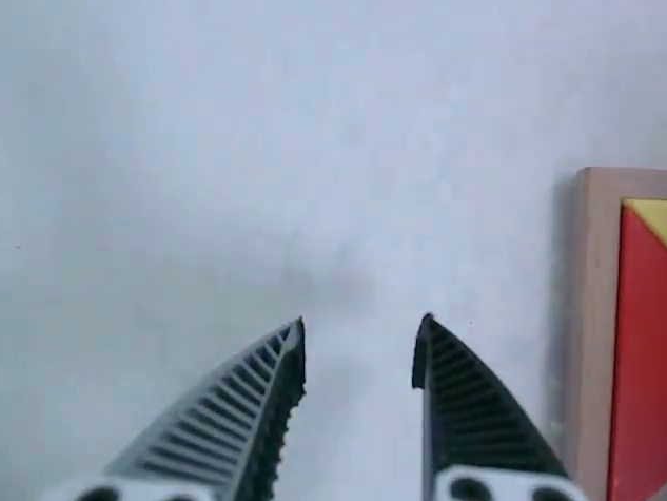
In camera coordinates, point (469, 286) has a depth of fifteen centimetres.
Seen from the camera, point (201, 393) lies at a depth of ten centimetres.
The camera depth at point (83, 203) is fifteen centimetres.
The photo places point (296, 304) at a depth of fifteen centimetres.
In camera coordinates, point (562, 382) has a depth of fifteen centimetres.
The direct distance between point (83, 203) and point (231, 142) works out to five centimetres.
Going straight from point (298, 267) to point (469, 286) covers five centimetres.
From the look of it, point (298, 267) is fifteen centimetres from the camera.
